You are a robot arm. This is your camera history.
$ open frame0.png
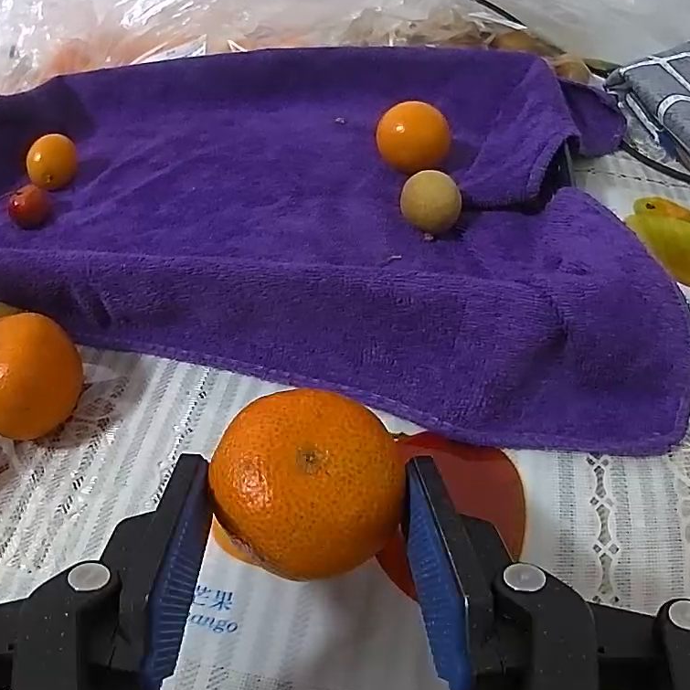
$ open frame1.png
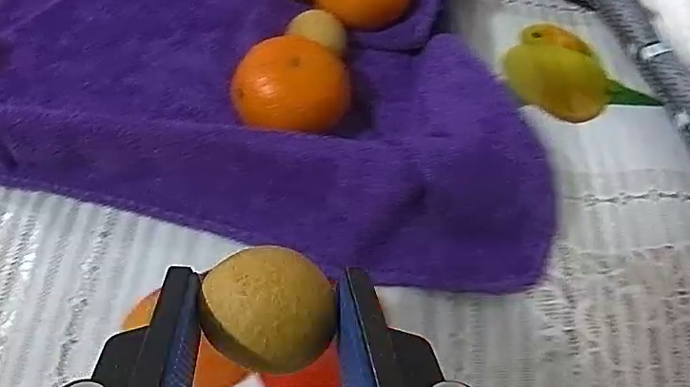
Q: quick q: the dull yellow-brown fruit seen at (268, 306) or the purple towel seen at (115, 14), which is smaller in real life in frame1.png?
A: The dull yellow-brown fruit
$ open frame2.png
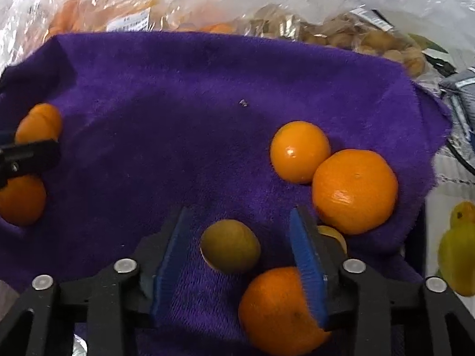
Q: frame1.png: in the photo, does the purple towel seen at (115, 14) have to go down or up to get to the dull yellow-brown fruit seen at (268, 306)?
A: Down
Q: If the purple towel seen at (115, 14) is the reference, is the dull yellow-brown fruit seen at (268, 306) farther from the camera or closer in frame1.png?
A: Closer
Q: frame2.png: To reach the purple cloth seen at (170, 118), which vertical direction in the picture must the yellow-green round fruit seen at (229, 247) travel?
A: Up
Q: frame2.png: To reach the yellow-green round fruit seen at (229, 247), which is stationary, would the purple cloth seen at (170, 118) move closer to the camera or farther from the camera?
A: Closer
